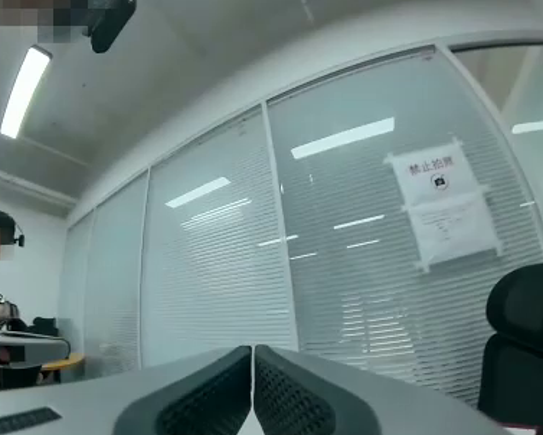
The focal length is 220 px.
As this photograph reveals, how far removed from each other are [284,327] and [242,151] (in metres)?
0.975

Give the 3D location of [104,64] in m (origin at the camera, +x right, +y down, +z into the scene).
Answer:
(-1.782, -1.764, 1.796)

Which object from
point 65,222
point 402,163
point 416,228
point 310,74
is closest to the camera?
point 416,228

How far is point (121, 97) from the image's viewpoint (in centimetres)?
219.4

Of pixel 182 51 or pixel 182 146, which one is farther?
pixel 182 51

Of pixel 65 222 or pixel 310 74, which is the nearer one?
pixel 310 74

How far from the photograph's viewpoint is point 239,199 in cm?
116.4

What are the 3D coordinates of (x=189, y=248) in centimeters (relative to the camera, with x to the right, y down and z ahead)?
(-48.1, 17.7, 121.6)

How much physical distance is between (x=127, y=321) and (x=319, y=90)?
1.982 m

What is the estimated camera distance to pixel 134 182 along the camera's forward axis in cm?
177.6

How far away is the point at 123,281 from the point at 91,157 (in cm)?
249.3

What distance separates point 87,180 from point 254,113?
108.17 inches

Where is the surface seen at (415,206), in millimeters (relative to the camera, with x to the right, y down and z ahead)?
(558, -52, 779)

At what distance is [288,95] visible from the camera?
1.253 meters

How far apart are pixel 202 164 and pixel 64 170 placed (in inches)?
121.15

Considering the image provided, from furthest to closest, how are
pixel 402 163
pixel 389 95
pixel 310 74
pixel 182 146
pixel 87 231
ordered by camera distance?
pixel 87 231 > pixel 182 146 > pixel 310 74 > pixel 389 95 > pixel 402 163

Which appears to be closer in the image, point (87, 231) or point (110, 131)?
point (87, 231)

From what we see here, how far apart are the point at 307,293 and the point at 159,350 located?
1.003 m

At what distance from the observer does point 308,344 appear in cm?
78.2

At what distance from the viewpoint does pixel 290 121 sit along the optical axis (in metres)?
1.181

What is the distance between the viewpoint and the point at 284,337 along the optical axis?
834mm

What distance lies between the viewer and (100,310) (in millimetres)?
1501

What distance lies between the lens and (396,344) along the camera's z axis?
2.149 feet
